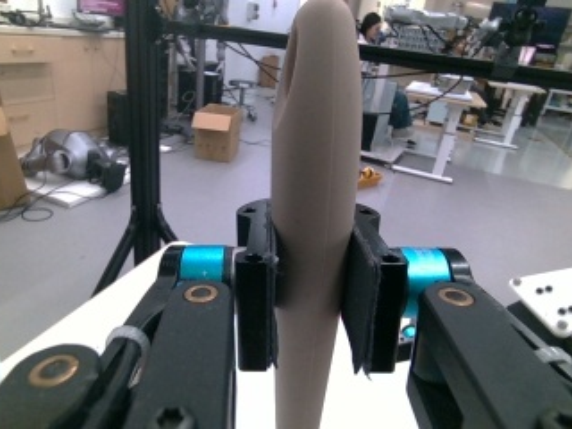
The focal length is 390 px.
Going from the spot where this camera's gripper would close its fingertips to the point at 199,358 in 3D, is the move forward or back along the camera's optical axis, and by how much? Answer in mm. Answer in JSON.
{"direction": "back", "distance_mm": 59}

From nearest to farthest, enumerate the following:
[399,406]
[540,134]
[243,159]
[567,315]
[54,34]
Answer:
[567,315] < [399,406] < [54,34] < [243,159] < [540,134]

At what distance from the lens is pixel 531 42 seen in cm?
82.0

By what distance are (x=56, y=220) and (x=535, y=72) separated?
2.03 metres

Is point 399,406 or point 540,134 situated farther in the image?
point 540,134

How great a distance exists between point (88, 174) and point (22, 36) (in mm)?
945

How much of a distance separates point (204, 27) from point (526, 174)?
3.77 metres

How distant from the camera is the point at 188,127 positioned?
3466 millimetres

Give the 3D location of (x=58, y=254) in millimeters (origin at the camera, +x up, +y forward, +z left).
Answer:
(-178, 1656, 1007)

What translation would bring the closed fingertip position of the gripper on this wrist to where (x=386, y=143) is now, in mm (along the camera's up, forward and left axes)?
(738, 3954, -1033)

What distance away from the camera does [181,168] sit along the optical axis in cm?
280.6

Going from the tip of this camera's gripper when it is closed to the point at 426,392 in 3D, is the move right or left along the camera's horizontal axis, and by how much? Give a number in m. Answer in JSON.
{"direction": "right", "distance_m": 0.023}

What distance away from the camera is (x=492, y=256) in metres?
2.23

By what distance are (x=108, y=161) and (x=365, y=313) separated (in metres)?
2.48

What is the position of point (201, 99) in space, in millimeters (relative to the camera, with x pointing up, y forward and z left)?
(1104, 3677, 817)

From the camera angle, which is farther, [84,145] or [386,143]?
[386,143]

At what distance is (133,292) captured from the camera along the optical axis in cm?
58.6

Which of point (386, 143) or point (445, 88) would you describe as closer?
point (445, 88)

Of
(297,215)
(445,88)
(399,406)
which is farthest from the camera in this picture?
(445,88)

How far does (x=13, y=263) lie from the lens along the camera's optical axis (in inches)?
61.23

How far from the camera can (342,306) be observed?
0.10 meters

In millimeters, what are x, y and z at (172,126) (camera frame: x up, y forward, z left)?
(806, 3484, 1037)

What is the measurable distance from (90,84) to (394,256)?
3269mm

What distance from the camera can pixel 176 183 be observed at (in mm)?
2567

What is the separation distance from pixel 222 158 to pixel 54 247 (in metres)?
1.54

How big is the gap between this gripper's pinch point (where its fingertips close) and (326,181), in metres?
0.03

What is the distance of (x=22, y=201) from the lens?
1.99 m
